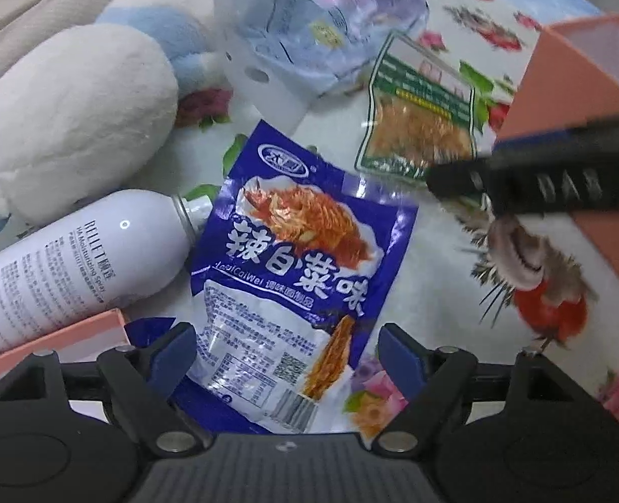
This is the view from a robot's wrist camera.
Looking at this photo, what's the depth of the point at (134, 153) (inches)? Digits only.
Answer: 7.1
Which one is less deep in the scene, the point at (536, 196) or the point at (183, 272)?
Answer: point at (536, 196)
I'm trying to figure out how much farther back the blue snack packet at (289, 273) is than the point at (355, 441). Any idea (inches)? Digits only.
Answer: 5.5
